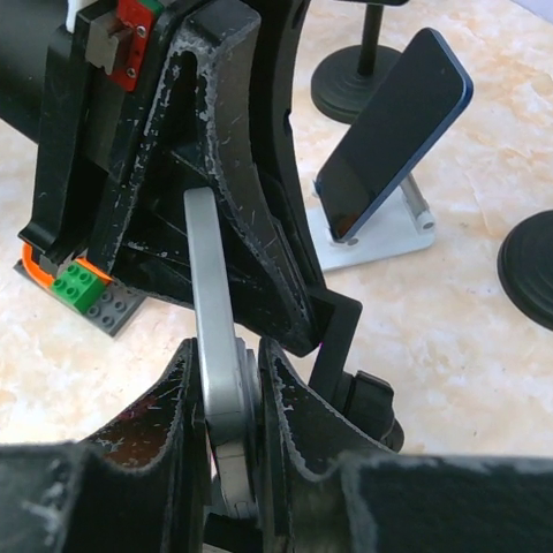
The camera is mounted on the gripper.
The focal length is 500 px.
length (the phone seen at x=417, y=104): 6 in
the white holder seen at x=398, y=233 → the phone seen at x=417, y=104 length: 5 in
